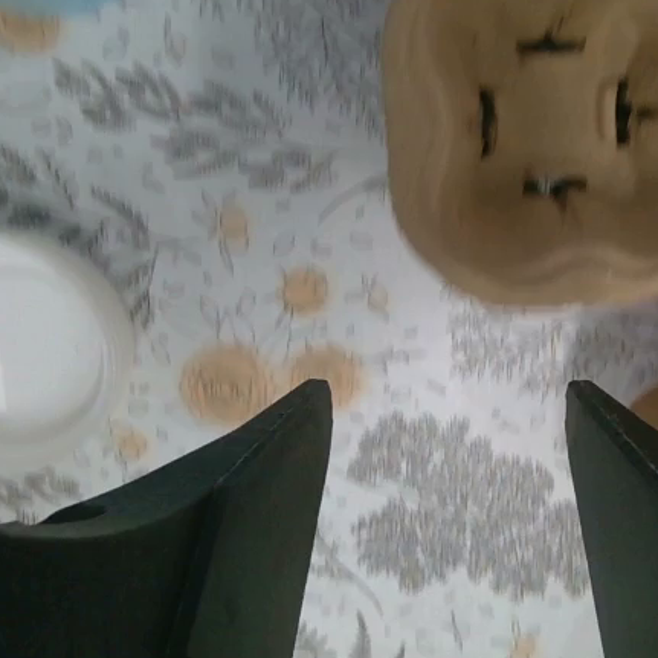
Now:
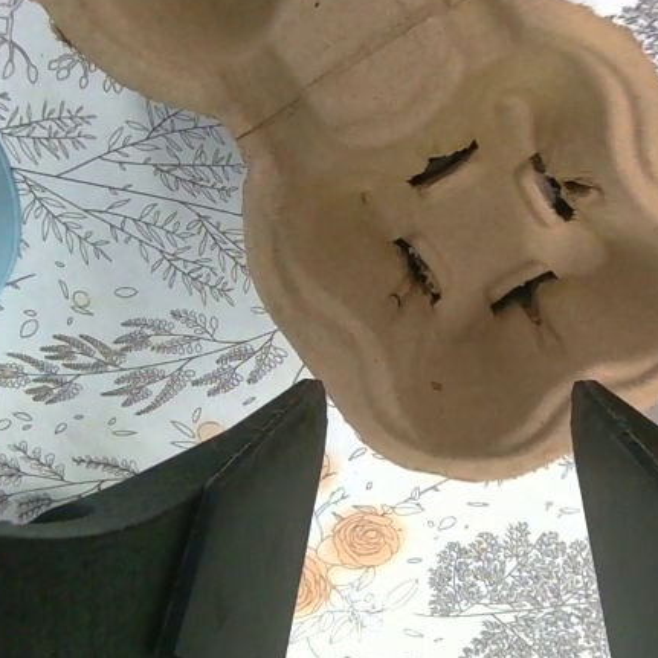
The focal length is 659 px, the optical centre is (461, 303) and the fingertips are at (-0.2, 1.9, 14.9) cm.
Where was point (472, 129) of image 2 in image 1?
[592, 24]
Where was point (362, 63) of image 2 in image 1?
out of view
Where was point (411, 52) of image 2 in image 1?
out of view
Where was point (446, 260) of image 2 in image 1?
[511, 124]
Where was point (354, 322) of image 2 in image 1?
[444, 110]
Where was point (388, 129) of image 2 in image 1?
out of view
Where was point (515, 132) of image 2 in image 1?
[619, 49]
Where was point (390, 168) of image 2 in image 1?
[521, 14]
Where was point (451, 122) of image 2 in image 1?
[592, 0]
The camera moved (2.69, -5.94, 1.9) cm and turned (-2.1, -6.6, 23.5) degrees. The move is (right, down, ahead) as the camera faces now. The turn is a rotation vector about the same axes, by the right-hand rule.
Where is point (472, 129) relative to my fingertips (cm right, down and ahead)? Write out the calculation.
In image 1: (592, 24)
Lens distortion: small
Corrected for the turn = (592, 24) rotated by (2.1, 6.6, -23.5) degrees = (540, -56)
Disparity in y = -56 - 129 = -185 px
Pixels from centre = -56 - 303 = -359 px
Depth = (focal length · move down - pixels from centre · move ahead) / disparity = (659 · (-5.94) - (-359) · 1.9) / (-185) = (-3914.46 - (-682.1)) / (-185) = -3232.36 / (-185) = 17.5 cm
Right of the camera = (x - centre x) · depth / focal length = (472 - 461) · 17.5 / 659 = 0.3 cm
Down from the camera = (y - centre y) · depth / focal length = (129 - 303) · 17.5 / 659 = -4.6 cm
From the fingertips = (right, down, depth) - fingertips = (0.3, -4.6, 17.5) - (-0.2, 1.9, 14.9) = (0.5, -6.5, 2.6) cm
Would closing now pinch that exact spot? no
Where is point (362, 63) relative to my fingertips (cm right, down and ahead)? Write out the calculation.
In image 1: out of view, so can't triangulate
Depth by eye ≈ 14.2 cm
Right of the camera = (x - centre x) · depth / focal length = (362 - 461) · 14.2 / 659 = -2.1 cm
Down from the camera = (y - centre y) · depth / focal length = (63 - 303) · 14.2 / 659 = -5.2 cm
From the fingertips = (right, down, depth) - fingertips = (-2.1, -5.2, 14.2) - (-0.2, 1.9, 14.9) = (-1.9, -7.1, -0.7) cm
Would closing now pinch that exact spot? no
